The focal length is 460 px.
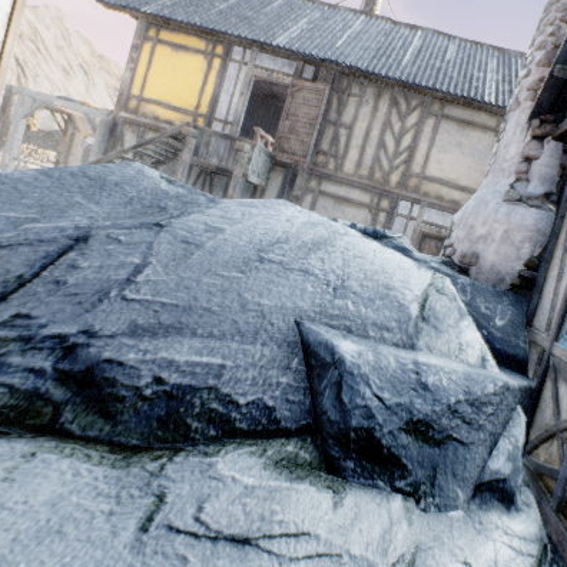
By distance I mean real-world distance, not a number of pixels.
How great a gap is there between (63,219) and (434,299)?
9.25 feet

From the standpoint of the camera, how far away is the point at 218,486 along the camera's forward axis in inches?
87.1

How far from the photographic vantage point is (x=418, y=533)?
234 centimetres

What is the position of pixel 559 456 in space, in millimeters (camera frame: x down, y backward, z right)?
(1159, -2924, 1865)

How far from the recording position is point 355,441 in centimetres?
262

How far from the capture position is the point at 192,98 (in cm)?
1358

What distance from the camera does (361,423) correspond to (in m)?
2.62

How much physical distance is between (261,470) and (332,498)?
0.38 meters

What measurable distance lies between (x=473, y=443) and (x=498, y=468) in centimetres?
31

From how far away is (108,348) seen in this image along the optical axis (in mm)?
2686

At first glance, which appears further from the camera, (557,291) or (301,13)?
(301,13)

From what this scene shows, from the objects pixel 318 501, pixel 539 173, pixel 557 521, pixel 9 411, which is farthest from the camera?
pixel 539 173

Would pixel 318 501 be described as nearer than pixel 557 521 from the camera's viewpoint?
Yes

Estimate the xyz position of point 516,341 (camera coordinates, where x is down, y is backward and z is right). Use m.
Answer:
(0.54, -4.10, 2.21)

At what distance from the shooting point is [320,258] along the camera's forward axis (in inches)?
140

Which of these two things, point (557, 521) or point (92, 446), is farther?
point (557, 521)

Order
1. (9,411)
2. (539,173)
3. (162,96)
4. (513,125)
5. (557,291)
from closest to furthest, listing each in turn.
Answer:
(9,411)
(557,291)
(539,173)
(513,125)
(162,96)

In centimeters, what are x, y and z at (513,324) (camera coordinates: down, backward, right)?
(39, -420, 224)

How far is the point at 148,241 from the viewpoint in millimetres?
3257

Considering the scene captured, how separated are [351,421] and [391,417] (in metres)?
0.24

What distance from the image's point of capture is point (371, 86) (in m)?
12.3

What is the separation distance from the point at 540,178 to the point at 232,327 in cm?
361

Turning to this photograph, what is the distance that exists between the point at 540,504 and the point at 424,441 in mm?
1069
